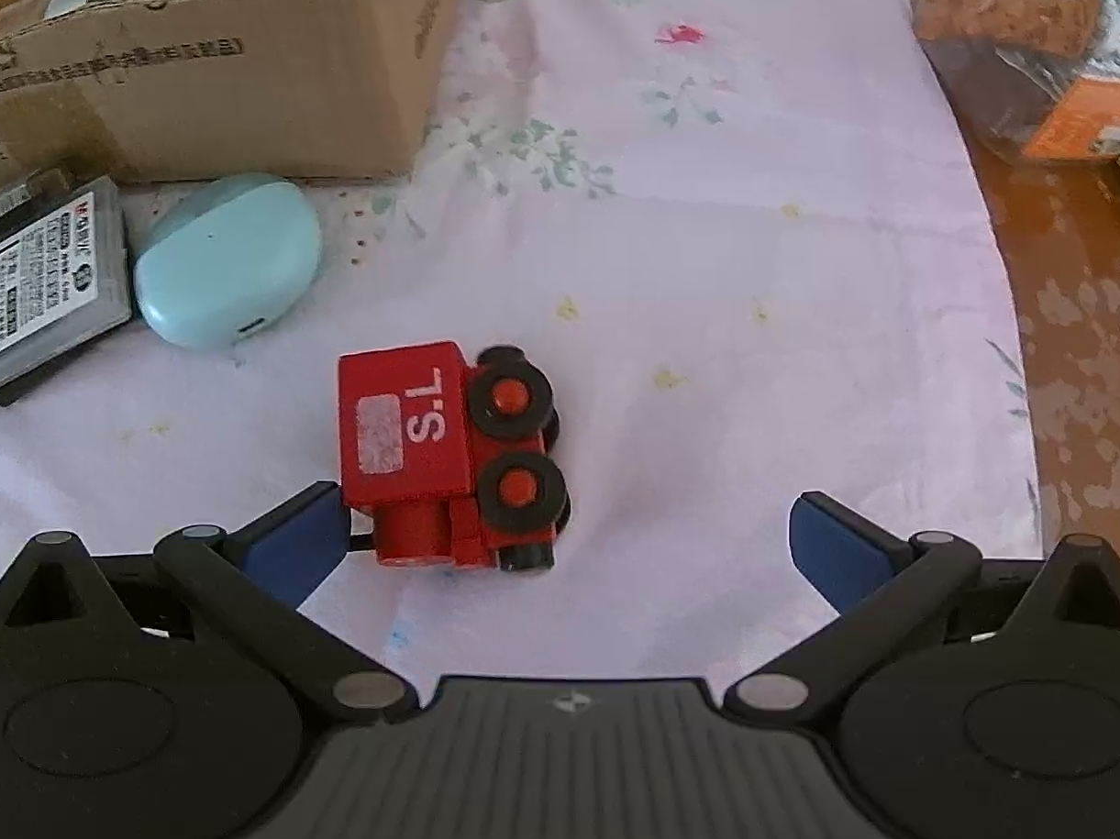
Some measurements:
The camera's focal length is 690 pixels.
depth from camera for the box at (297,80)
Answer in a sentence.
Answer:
Its depth is about 6.1in.
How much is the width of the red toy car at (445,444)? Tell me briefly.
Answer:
1.8in wide.
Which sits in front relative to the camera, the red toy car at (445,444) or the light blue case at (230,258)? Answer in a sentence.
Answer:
That would be the red toy car.
